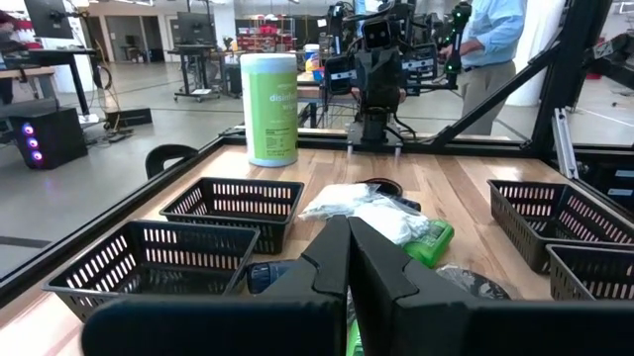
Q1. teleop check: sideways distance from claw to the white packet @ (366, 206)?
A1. Right: 2.0 inches

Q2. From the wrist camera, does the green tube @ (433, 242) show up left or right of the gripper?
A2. Right

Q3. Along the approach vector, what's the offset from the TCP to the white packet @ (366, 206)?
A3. 11.6 inches

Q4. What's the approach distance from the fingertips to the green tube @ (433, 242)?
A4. 9.1 inches

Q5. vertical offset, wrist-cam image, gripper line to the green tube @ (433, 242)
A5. Down: 5.5 inches

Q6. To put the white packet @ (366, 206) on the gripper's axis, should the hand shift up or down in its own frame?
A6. Down

